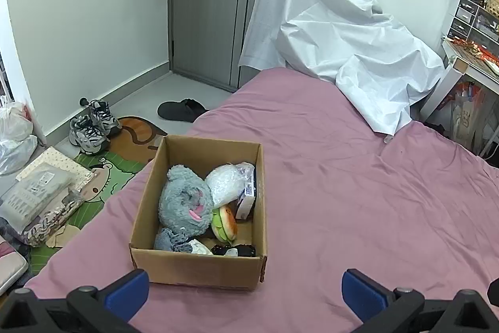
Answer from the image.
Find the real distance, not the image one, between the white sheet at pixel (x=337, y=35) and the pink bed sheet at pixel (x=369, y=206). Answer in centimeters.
Roughly 66.2 cm.
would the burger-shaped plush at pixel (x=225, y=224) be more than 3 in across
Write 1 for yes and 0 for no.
0
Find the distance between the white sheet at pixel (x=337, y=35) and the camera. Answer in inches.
Roughly 33.1 in.
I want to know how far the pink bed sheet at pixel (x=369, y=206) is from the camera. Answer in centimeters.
Roughly 49.5 cm.
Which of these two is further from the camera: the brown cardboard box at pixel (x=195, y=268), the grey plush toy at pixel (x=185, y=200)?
The grey plush toy.
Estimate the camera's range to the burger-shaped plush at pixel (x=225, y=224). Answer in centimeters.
Roughly 40.8 cm.
